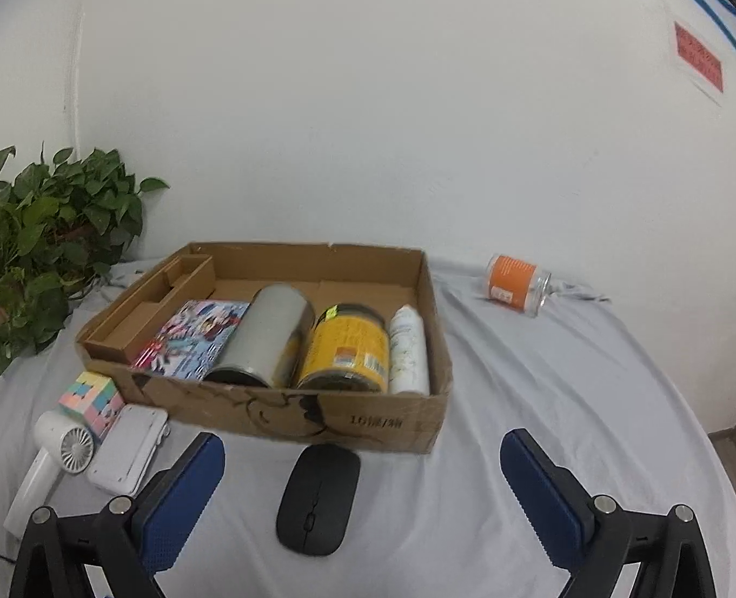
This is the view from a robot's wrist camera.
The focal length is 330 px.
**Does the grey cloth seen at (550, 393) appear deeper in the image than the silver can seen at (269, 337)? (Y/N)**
Y

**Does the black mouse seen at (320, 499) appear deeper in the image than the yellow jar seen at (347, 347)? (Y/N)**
N

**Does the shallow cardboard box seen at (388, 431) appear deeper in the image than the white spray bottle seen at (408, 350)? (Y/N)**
N

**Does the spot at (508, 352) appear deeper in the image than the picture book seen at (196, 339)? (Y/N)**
Y

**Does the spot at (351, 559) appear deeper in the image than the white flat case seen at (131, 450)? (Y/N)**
N

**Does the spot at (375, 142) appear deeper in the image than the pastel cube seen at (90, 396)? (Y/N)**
Y

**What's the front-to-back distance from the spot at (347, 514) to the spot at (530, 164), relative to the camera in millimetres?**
~377 mm

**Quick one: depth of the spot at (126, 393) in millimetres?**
~272 mm

